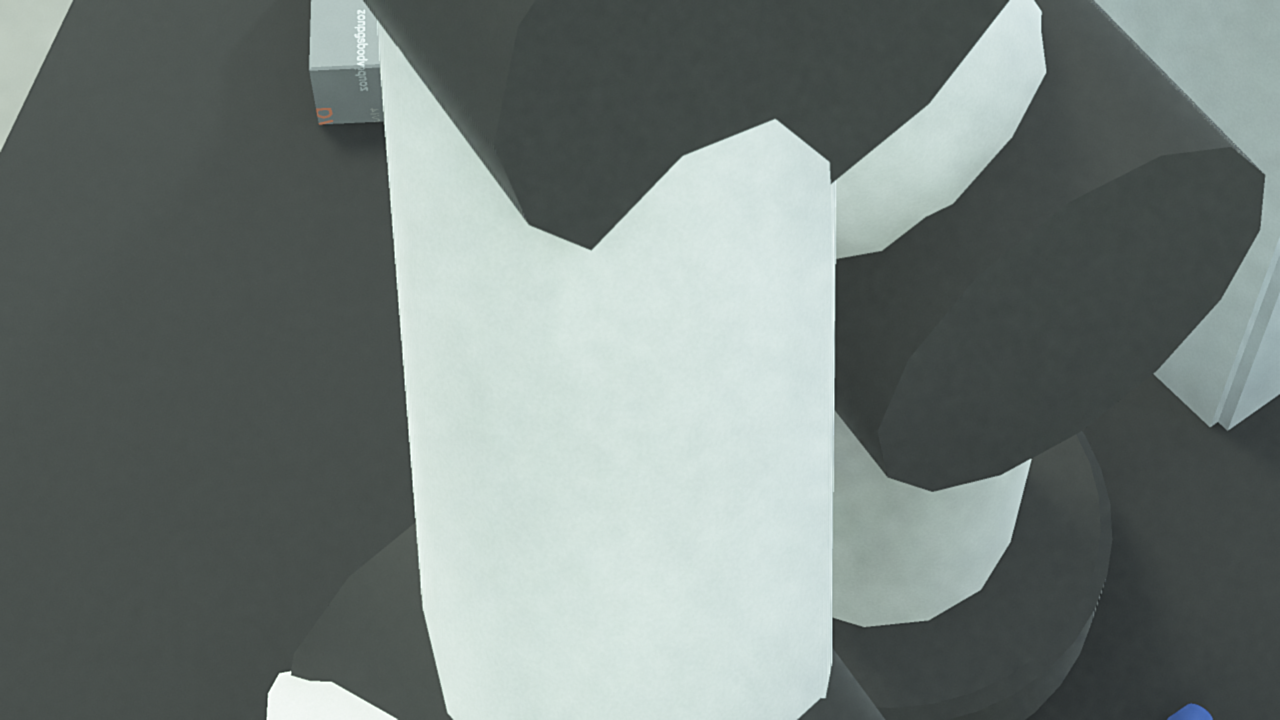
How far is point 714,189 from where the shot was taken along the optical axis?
1.293 ft

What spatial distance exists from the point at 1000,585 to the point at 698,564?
0.859 feet

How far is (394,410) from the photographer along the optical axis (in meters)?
0.743

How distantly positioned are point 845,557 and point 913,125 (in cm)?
20.1

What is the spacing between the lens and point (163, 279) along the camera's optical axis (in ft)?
2.535

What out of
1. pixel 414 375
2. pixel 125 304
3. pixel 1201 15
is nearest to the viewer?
pixel 414 375

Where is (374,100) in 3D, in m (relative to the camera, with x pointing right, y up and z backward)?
(-0.091, 0.089, -0.801)

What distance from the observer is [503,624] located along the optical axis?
0.433m

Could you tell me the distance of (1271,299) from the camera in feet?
2.238

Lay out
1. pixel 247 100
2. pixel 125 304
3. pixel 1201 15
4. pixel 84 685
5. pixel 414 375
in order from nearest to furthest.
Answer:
pixel 414 375
pixel 1201 15
pixel 84 685
pixel 125 304
pixel 247 100

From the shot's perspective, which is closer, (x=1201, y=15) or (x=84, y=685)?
(x=1201, y=15)

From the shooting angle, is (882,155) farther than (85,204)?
No

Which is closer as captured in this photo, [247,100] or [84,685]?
[84,685]

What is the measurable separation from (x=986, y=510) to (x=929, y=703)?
0.198 ft

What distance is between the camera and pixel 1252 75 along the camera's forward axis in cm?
63.1

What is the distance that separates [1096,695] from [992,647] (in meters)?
0.050

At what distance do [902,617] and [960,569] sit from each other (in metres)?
0.024

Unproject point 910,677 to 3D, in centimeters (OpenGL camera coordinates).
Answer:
(7.6, -8.9, -65.0)

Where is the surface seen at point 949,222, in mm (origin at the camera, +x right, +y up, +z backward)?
(65, 29, -486)

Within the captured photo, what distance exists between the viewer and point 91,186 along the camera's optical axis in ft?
2.610

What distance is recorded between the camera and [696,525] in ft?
1.376

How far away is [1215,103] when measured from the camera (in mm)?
650
